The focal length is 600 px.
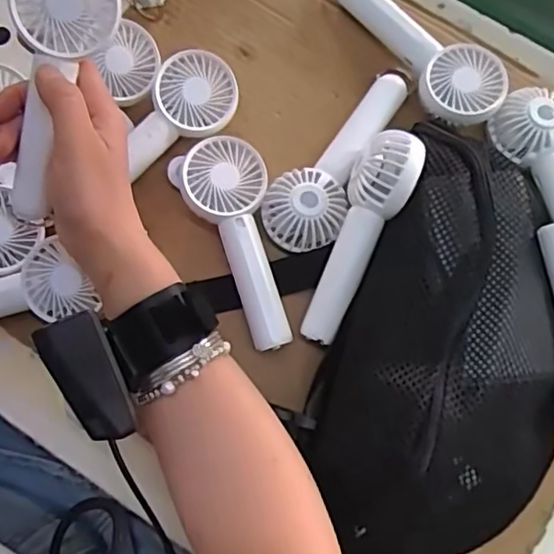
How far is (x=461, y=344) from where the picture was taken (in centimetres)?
35.3

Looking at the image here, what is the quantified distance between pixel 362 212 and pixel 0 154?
22.2cm

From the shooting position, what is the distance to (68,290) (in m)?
0.371

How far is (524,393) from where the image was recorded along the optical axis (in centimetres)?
36.5

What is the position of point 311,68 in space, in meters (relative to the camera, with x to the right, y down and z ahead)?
(0.026, -0.159, 0.457)

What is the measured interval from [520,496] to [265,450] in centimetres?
16.7

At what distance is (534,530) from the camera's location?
38.9 centimetres

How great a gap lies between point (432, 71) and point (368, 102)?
0.049m

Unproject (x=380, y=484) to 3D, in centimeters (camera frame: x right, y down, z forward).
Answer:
(5.6, 11.3, 33.6)

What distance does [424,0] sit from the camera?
479 mm

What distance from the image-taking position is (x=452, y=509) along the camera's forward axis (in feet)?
1.164

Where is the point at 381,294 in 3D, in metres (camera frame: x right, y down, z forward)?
(0.064, 0.011, 0.380)

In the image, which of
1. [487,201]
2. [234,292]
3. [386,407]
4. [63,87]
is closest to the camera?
[63,87]

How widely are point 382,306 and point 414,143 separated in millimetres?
103

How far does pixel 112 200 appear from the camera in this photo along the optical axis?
0.317 m

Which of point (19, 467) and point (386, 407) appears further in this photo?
point (19, 467)

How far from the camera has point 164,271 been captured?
0.338 meters

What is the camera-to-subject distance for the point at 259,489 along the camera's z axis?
1.020 ft

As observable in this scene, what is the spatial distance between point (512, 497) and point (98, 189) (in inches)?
11.81

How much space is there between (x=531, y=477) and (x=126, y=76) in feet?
1.205

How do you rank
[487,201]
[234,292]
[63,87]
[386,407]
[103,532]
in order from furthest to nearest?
1. [103,532]
2. [234,292]
3. [487,201]
4. [386,407]
5. [63,87]

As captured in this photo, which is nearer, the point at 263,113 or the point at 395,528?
the point at 395,528
